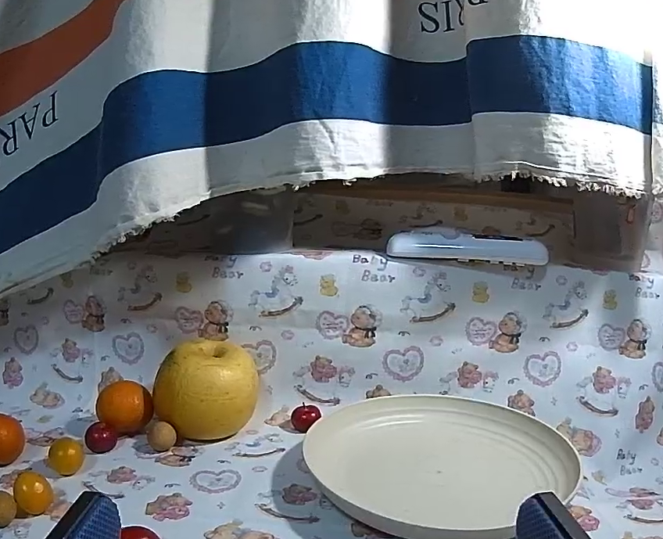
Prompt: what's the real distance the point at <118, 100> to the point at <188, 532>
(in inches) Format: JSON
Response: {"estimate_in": 11.8}

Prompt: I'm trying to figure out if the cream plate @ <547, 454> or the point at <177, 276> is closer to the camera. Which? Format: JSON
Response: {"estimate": "cream plate @ <547, 454>"}

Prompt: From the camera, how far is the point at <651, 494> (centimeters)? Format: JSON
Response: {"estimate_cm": 30.7}

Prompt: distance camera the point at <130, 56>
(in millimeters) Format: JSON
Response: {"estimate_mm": 313}

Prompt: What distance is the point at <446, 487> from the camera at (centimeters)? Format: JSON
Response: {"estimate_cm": 28.9}

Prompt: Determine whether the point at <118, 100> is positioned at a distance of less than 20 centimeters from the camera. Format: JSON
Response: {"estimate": false}

